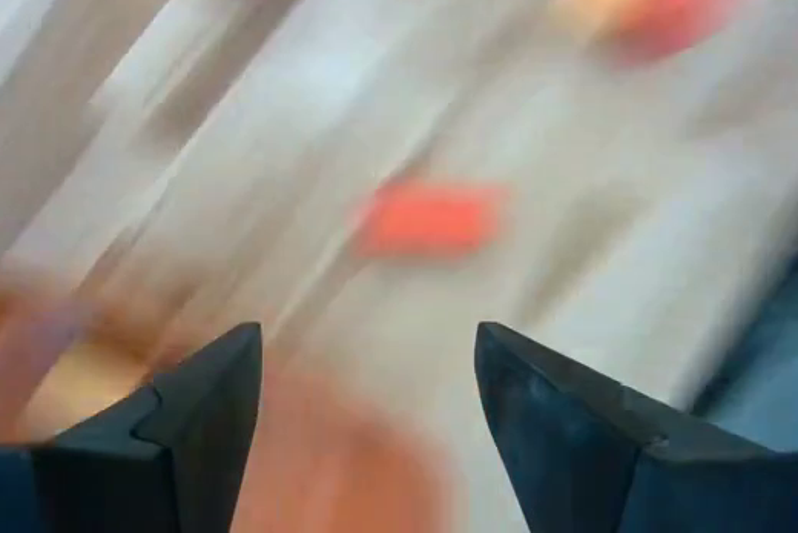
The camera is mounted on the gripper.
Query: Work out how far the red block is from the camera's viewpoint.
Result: 24.7 cm
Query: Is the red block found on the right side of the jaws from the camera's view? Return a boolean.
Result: true
